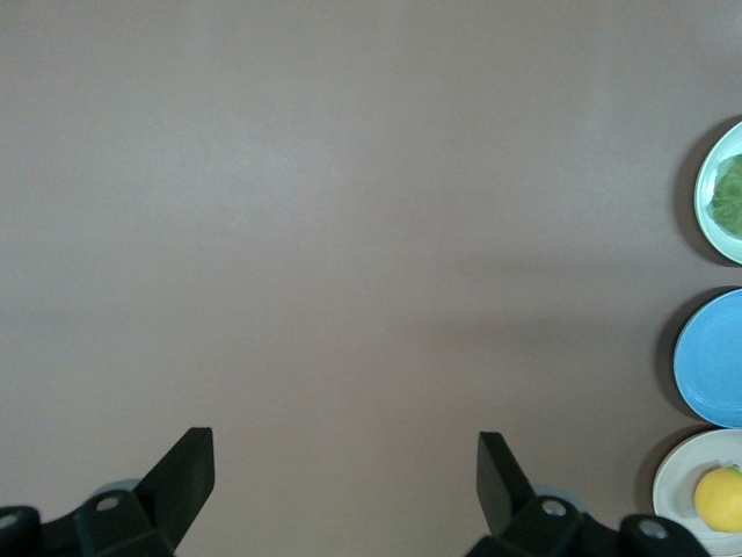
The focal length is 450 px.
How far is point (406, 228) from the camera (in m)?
0.605
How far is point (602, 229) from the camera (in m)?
0.599
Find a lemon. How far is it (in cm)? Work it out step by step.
Position in the image: (720, 496)
Edge pixels: (717, 469), (717, 530)
Apparent span = 530 - 469 = 61 px
Actual span: about 8.1 cm
Distance from the camera = focal length * actual span / apparent span = 450 * 8.1 / 61 = 59.8 cm
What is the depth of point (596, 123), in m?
0.578
